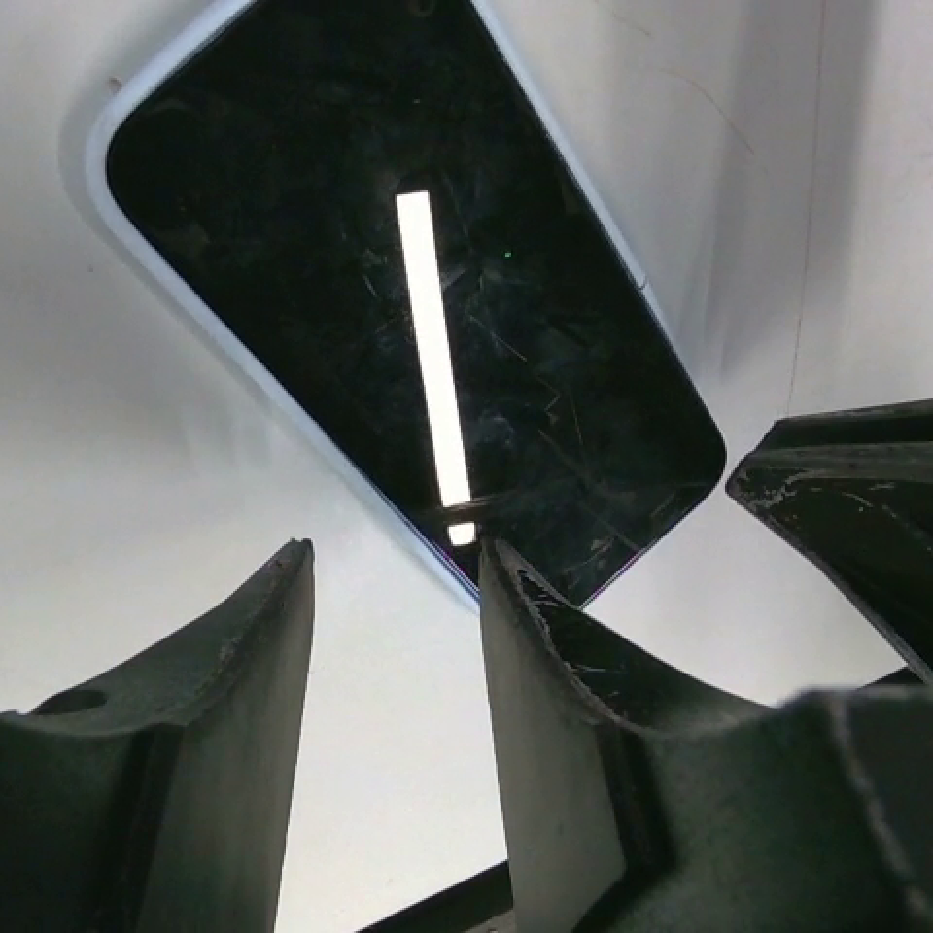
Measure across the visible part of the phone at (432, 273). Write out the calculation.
Physical size: about 7.8 cm
Edge pixels: (288, 409), (566, 148)
Size in the image = sqrt((566 - 288)^2 + (409 - 148)^2) = 381 px
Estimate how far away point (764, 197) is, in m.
0.19
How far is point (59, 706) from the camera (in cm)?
7.3
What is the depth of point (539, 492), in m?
0.18
